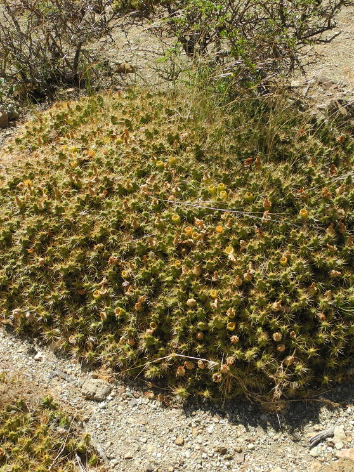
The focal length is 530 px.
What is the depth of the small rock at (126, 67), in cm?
358.0
